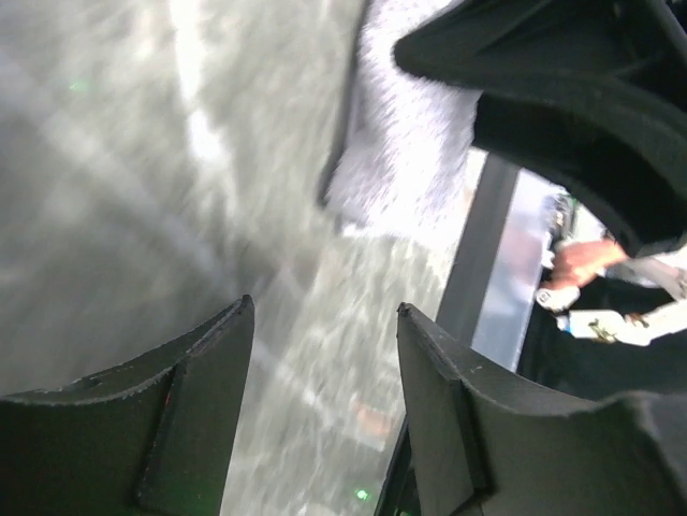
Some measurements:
[request] What is the distance between the camera and the spot at pixel [315, 280], in inches?
[reply] ~7.5 inches
[request] Estimate how far from the lens the spot at pixel [329, 409] is. Use inches.
[reply] ~8.8 inches
[request] How far does the camera sit from the spot at pixel [161, 350], in inches?
[reply] ~3.8 inches
[request] How much farther from the camera is the spot at pixel [453, 38] than the spot at pixel [580, 417], in inches?
[reply] ~4.7 inches
[request] How far apart, point to point, are the spot at pixel [180, 110] and the spot at pixel [161, 350], in inches?
[reply] ~2.6 inches
